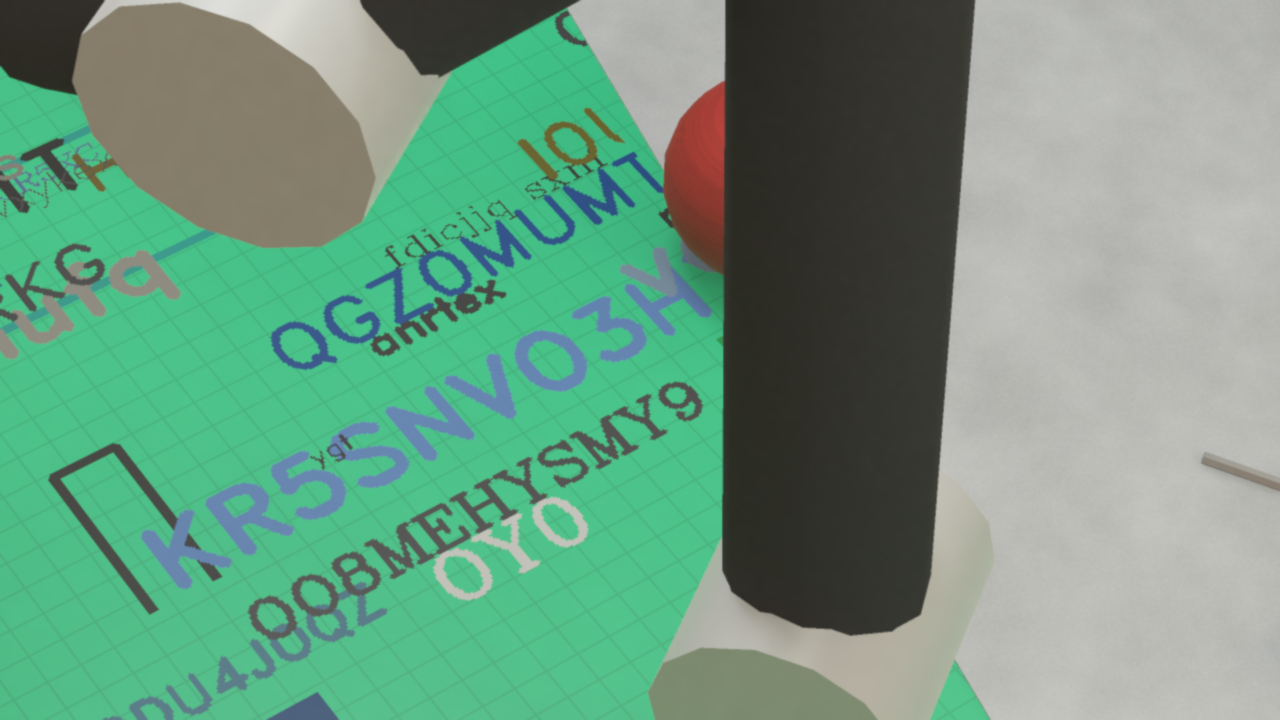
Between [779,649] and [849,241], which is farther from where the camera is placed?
[779,649]

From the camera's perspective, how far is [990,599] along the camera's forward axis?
110.9 cm

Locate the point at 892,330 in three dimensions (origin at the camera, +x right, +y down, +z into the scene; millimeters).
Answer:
(57, -7, 817)

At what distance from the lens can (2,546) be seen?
43.78 inches

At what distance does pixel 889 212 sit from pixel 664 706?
19.0 centimetres

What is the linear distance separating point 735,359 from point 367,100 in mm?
143

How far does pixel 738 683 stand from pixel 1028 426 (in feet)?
0.893

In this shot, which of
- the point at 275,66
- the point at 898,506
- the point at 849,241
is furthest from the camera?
the point at 898,506

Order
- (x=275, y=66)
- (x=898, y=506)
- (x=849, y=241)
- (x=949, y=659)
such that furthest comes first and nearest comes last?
(x=949, y=659), (x=898, y=506), (x=849, y=241), (x=275, y=66)

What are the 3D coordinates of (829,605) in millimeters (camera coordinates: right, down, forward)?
(46, 60, 890)

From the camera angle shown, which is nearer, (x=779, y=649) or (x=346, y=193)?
(x=346, y=193)

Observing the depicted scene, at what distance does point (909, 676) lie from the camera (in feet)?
2.977

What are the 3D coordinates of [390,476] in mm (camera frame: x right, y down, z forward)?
(-78, 36, 1134)

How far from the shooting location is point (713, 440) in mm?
1147

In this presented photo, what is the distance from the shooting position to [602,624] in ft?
3.608

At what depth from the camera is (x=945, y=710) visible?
3.554 feet

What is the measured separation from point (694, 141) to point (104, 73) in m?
0.422

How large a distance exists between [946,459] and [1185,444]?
76mm

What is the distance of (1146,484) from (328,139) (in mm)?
465

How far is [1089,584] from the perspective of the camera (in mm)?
1113

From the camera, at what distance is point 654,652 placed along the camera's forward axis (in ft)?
3.588

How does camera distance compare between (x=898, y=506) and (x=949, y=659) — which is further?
(x=949, y=659)

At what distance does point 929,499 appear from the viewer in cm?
88.0
